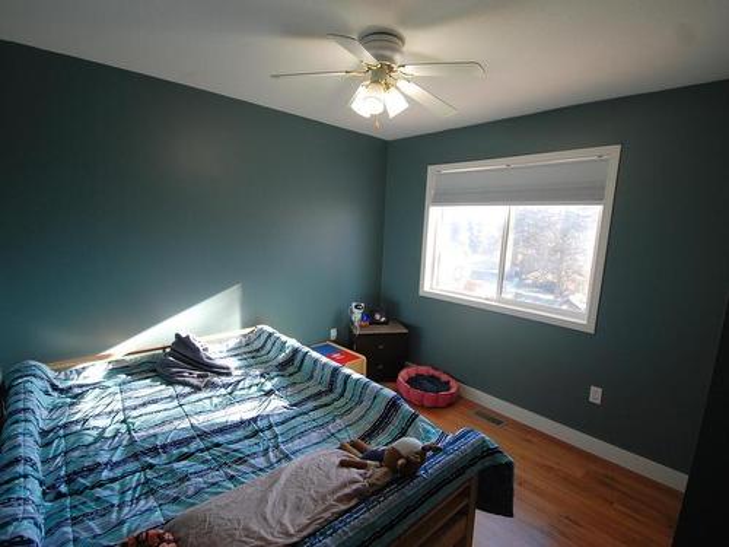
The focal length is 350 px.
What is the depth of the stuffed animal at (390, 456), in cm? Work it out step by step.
Edges: (339, 448), (441, 448)
Real size ≈ 36.5 cm
Apparent size = 441 - 339 = 102 px
Distance = focal length × real size / apparent size = 350 × 36.5 / 102 = 125.2 cm
